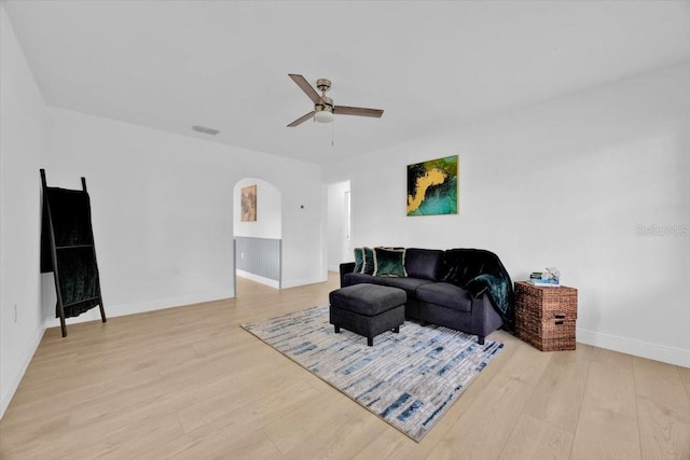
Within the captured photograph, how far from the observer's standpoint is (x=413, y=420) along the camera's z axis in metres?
1.65

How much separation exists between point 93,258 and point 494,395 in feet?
14.2

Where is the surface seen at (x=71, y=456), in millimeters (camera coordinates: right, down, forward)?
(-1385, 1147, 1401)

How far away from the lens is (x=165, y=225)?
3994mm

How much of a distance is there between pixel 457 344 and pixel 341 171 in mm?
3801

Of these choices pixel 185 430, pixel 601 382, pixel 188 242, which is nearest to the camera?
pixel 185 430

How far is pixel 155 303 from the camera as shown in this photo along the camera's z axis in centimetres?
389

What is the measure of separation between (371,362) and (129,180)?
3.84 m

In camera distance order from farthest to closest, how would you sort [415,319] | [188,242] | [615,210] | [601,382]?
1. [188,242]
2. [415,319]
3. [615,210]
4. [601,382]

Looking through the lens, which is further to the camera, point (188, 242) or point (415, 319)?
point (188, 242)

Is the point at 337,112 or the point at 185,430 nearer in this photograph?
the point at 185,430

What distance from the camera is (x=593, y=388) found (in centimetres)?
199

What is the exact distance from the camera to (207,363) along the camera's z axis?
2357 mm

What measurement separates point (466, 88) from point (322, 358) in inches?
115

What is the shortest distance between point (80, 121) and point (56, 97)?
429mm

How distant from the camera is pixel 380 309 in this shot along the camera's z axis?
2.69 metres

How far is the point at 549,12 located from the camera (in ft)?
5.85

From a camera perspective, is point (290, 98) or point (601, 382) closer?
point (601, 382)

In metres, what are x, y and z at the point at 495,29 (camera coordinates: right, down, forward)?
(1.05, -1.40, 1.93)

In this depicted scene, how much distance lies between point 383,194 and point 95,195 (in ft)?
13.2

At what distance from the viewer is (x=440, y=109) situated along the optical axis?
10.5ft

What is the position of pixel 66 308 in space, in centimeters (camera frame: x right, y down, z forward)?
(-303, 85, 300)

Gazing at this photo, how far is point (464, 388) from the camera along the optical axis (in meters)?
1.99
